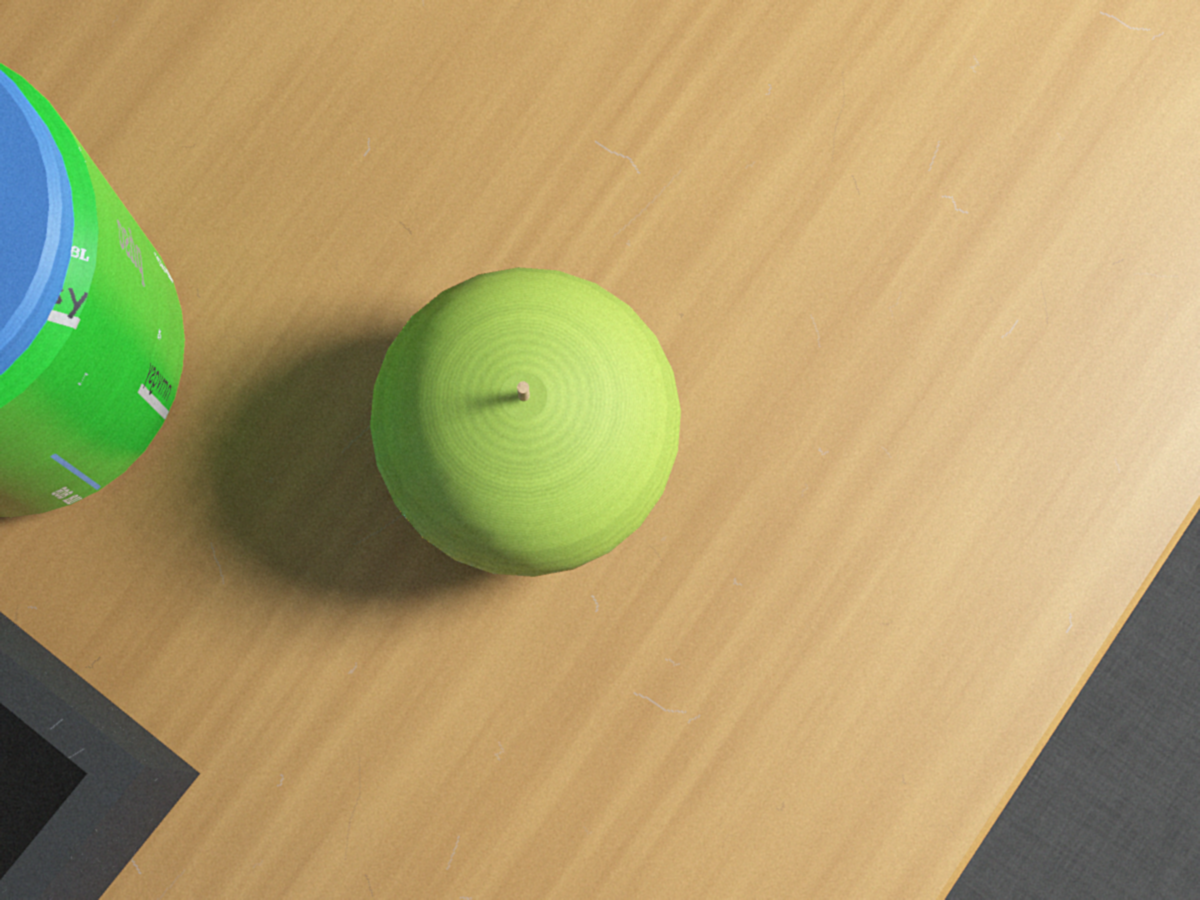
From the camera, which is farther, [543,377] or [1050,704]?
[1050,704]

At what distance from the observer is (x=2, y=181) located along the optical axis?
0.437 metres

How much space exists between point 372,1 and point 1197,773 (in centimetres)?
90.1

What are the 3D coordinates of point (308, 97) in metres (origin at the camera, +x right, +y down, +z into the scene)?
(-0.074, -0.089, 0.578)

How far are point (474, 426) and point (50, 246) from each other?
106mm

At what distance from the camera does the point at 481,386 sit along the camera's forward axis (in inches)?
19.70

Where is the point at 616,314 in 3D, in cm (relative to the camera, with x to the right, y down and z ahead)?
(0.4, -3.1, 51.6)

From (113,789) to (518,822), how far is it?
0.367 ft

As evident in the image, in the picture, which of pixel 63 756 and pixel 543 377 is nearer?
pixel 543 377

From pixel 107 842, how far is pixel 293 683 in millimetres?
70

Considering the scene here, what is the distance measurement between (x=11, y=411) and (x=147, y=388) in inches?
2.91

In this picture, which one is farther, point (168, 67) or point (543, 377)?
point (168, 67)

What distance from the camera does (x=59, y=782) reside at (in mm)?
547

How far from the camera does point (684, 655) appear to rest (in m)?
0.557

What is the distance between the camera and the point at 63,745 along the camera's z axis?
1.565ft

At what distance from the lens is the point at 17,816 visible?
545 mm

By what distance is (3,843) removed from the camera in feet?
1.785

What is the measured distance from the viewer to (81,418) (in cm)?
49.5

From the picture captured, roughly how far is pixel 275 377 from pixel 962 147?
182 millimetres

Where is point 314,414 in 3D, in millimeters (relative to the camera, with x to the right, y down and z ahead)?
(-71, -9, 565)

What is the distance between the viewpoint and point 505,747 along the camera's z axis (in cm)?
55.3
